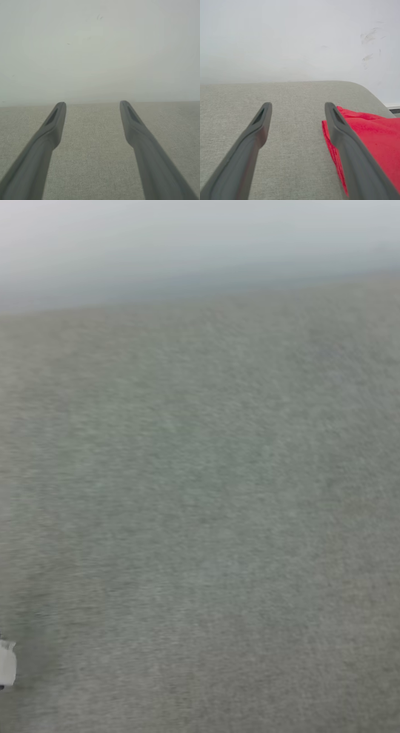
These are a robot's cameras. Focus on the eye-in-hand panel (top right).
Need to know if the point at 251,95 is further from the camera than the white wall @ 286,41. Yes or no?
No

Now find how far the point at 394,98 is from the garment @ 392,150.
Approx. 69.3cm

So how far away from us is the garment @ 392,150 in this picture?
Approx. 22.7cm

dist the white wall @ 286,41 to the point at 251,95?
Approx. 27.1cm

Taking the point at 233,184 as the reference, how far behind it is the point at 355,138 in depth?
Approx. 2.1cm

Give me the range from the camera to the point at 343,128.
Approx. 8.5cm

